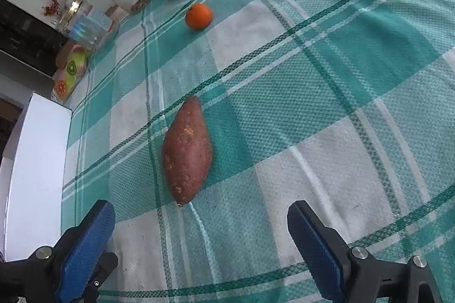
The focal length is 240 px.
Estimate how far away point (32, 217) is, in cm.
29.3
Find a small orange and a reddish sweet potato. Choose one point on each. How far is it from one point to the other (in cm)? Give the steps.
Small orange: pixel (199, 16), depth ≈ 25.5 cm
Reddish sweet potato: pixel (187, 149), depth ≈ 17.0 cm
Offset in the image plane ≈ 15.0 cm
Depth offset = 25.5 − 17.0 = 8.5 cm
Total distance = √(offset in the image plane² + depth offset²) = √(15.0² + 8.5²) = 17.2 cm
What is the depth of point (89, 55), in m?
0.51
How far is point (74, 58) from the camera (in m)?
0.48
